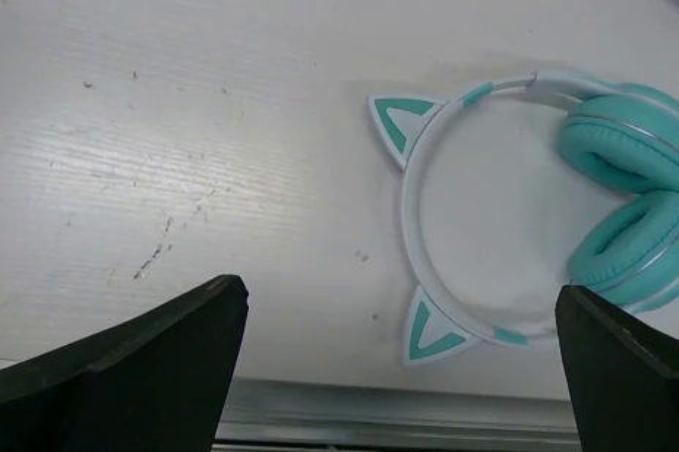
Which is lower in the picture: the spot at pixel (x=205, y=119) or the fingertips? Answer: In the picture, the fingertips appear lower than the spot at pixel (x=205, y=119).
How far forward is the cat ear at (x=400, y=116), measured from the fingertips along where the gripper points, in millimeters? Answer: Still 199 millimeters.
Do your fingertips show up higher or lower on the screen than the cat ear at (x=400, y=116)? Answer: The fingertips are lower in the picture.
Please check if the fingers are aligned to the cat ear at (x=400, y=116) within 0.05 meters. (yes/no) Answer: No.
